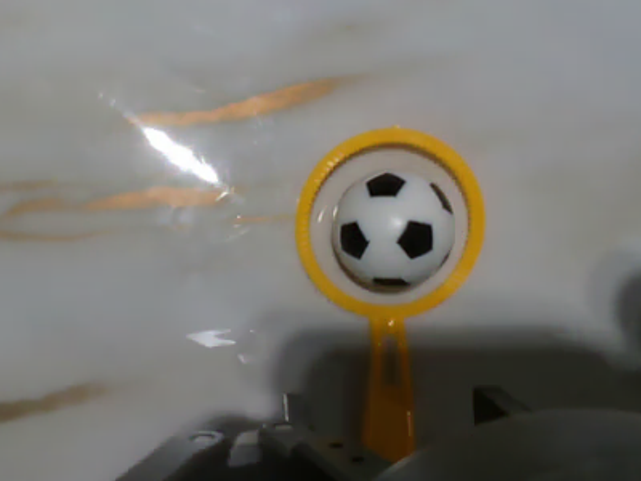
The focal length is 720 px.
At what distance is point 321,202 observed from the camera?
230mm

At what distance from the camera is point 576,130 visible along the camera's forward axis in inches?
9.43

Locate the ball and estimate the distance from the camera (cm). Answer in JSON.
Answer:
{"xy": [391, 230], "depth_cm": 19.8}

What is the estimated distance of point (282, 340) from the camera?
0.751 ft

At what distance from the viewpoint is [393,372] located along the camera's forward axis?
0.762ft

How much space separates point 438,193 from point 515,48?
2.46 inches

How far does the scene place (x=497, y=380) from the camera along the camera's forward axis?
0.236 meters

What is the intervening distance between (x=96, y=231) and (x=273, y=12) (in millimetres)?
89

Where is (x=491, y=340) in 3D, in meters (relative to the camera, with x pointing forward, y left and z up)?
(0.236, -0.054, -0.032)

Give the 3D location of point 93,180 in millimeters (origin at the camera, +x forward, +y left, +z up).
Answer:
(223, 71, 19)

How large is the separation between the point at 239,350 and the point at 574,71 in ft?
0.456

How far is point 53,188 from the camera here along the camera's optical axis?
22.1cm

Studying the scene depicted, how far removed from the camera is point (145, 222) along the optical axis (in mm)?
224

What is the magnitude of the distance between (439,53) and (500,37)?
20 mm

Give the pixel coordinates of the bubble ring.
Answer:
(388, 295)

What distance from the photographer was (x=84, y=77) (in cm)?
22.3
